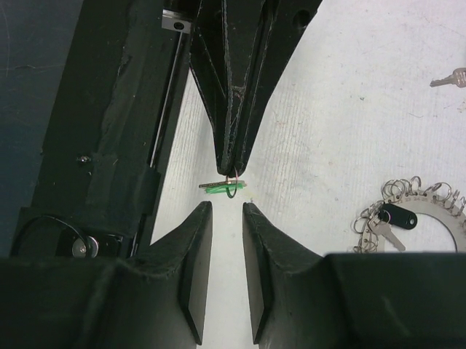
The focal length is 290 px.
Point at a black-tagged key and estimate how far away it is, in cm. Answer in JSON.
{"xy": [399, 217], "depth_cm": 32.9}
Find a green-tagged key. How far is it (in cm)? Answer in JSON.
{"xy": [224, 187], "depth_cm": 16.2}
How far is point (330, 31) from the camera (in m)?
0.370
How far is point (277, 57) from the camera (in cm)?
13.0
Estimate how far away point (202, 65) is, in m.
0.167
